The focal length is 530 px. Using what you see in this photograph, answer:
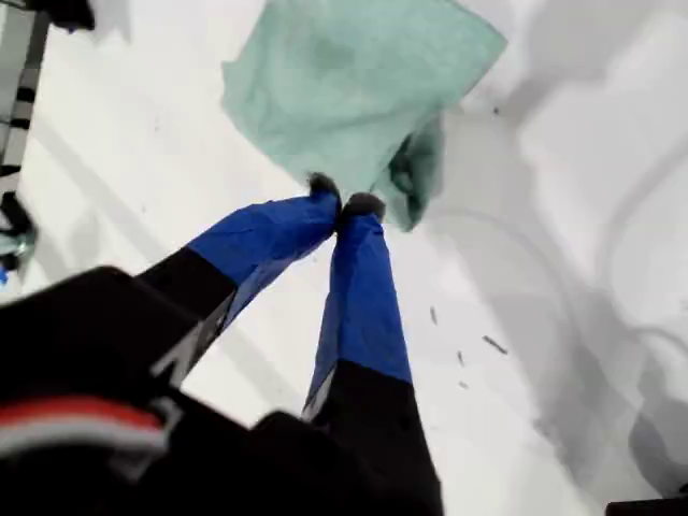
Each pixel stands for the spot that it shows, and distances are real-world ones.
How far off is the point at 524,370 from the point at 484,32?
0.194 metres

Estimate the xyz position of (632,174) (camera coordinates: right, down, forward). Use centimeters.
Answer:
(14.3, -4.1, 26.1)

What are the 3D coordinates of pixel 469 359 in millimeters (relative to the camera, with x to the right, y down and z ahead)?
(83, 65, 339)

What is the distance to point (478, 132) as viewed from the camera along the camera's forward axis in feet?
1.000

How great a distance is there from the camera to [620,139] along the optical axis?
261 millimetres

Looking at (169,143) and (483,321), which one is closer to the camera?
(483,321)

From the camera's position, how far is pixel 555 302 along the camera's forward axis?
298mm

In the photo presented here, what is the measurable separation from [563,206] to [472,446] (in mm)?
167

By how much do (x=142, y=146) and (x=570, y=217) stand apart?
411 millimetres

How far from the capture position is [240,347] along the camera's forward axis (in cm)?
47.0

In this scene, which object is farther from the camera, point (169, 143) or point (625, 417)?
point (169, 143)

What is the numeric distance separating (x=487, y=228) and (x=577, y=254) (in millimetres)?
52

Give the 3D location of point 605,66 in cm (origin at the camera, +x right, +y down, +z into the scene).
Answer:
(12.8, -9.3, 25.8)

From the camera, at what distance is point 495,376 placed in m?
0.330

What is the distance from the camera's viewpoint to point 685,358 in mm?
266

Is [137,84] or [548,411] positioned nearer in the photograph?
[548,411]

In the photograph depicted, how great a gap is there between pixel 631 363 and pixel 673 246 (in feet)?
0.217

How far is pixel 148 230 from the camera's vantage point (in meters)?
0.554

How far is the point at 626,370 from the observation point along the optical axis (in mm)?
283

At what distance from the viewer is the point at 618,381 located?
0.286m

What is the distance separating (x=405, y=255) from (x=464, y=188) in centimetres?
6.4
